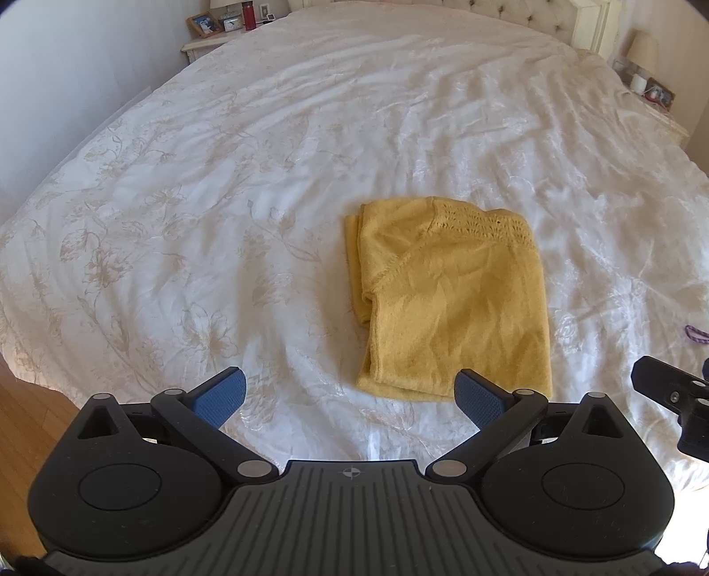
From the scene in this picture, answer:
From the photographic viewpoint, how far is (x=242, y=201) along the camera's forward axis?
40.0 cm

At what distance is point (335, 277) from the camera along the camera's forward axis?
336mm

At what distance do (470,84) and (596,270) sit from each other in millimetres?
537

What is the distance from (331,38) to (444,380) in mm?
1003

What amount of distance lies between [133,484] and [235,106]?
0.68 metres

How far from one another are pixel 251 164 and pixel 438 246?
0.971ft

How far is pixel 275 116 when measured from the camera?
0.51 meters

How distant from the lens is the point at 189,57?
1.28 m

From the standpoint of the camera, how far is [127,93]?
104.8 cm

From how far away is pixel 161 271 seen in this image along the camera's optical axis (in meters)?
0.33

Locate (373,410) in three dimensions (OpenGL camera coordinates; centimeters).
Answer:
(2.0, -9.9, -27.0)

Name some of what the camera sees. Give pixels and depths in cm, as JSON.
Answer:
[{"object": "yellow knitted garment", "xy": [451, 301], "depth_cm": 30.0}, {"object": "white bedspread", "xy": [221, 199], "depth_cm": 40.3}]

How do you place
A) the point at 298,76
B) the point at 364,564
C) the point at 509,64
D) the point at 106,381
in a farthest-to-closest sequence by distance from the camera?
1. the point at 509,64
2. the point at 298,76
3. the point at 106,381
4. the point at 364,564

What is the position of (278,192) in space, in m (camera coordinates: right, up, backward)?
(-0.093, 0.135, -0.409)

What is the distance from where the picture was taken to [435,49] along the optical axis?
29.25 inches

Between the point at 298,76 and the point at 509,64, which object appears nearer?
the point at 298,76

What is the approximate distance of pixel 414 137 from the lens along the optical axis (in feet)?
1.56

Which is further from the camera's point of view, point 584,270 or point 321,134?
point 321,134
